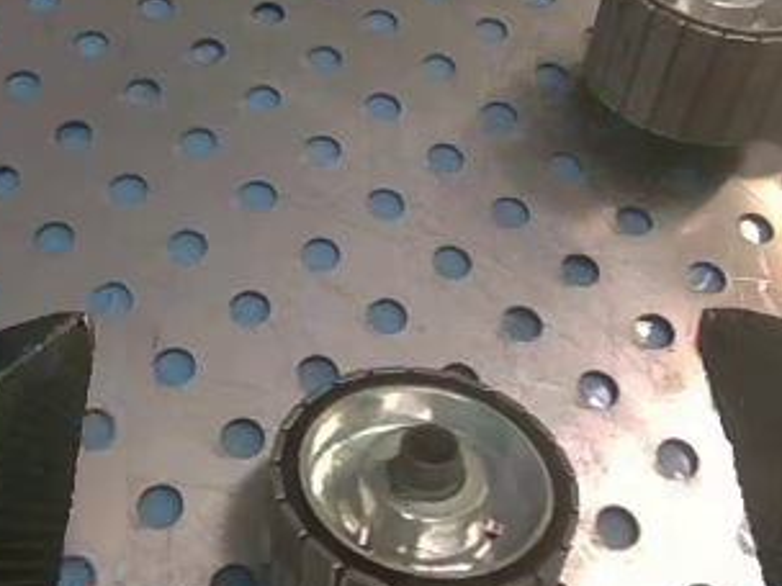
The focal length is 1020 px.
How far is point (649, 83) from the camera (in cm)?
16.8
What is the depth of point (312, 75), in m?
0.184
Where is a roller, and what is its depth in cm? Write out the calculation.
Position in the image: (420, 533)
Opposite edges: (273, 531), (562, 566)
Apparent size = √((562 − 273)² + (566 − 531)²) = 291 px
Actual size ≈ 3.3 cm
Depth = focal length × actual size ÷ apparent size = 1020 × 3.3 ÷ 291 = 11.6 cm
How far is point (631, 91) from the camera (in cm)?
17.1
